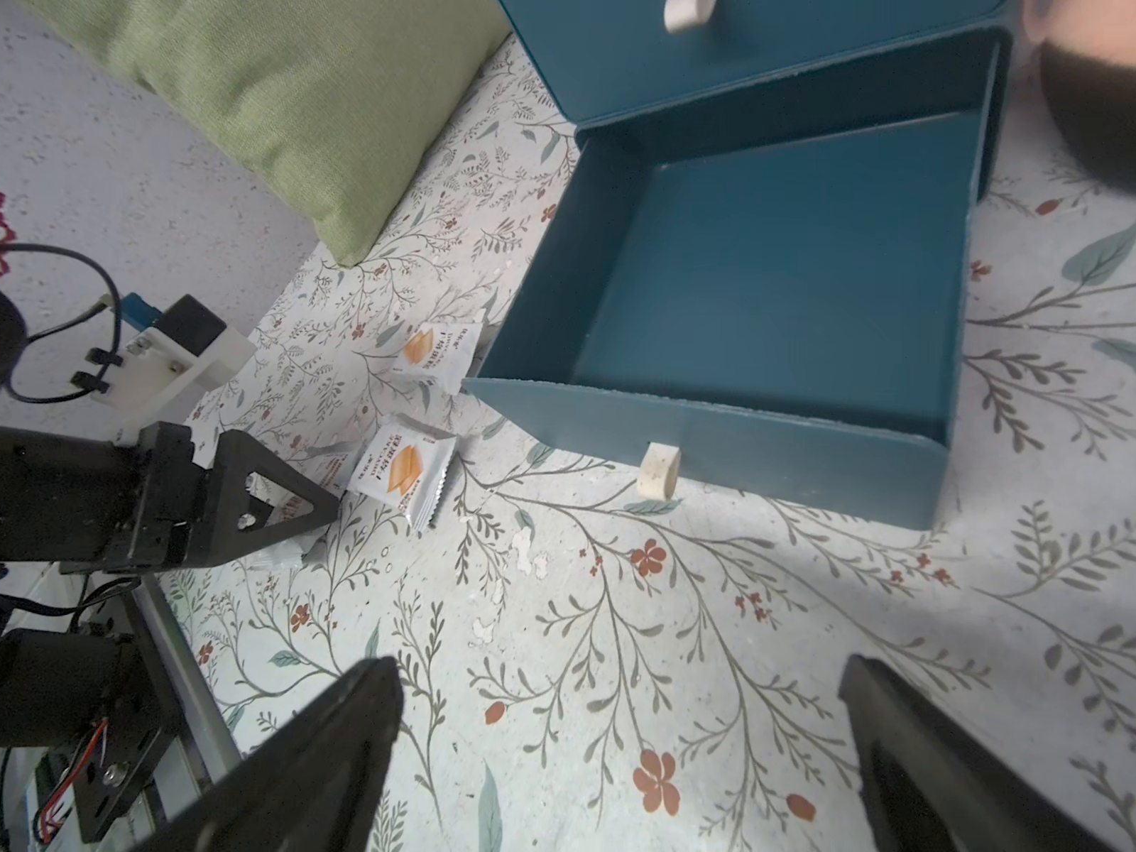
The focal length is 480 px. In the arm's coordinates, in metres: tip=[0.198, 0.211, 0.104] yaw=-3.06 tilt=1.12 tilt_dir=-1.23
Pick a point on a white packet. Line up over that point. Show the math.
White packet: at (400, 471)
Spot straight below the gripper: (751, 722)
Error right in the picture ≈ -0.193 m
Error up in the picture ≈ 0.126 m
Picture right, in the arm's axes = (cos(yaw), sin(yaw)) = (cos(-3.06), sin(-3.06)) = (-0.997, -0.082)
Picture up, in the arm's axes = (-sin(yaw), cos(yaw)) = (0.082, -0.997)
Move = error right × picture right + error up × picture up = -0.193 × (-0.997, -0.082) + 0.126 × (0.082, -0.997) = (0.203, -0.110) m
Target = tip + move = (0.198, 0.211) + (0.203, -0.110) = (0.401, 0.101) m
Distance to move = √(0.203² + (-0.110)²) = 0.231 m
Lined up already (within 0.02 m)? 0.231 ≥ 0.02, so no
